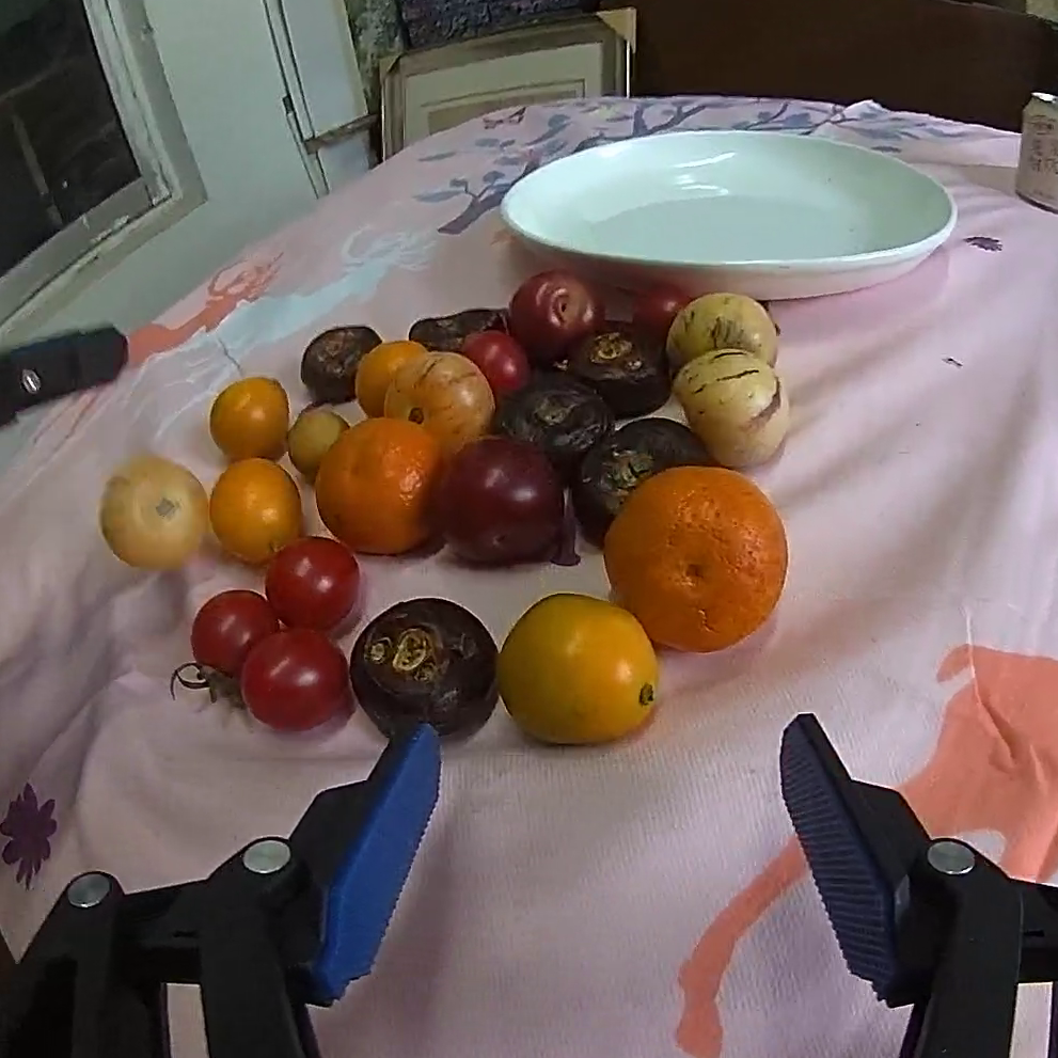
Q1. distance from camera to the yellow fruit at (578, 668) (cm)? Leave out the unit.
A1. 14.5

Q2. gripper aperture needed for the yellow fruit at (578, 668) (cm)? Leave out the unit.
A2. 3.8

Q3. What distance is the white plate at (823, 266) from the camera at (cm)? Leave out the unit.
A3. 24.0

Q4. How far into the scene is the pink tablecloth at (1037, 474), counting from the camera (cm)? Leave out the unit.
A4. 19.8

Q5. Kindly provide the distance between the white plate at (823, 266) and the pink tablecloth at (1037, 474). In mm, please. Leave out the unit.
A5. 118

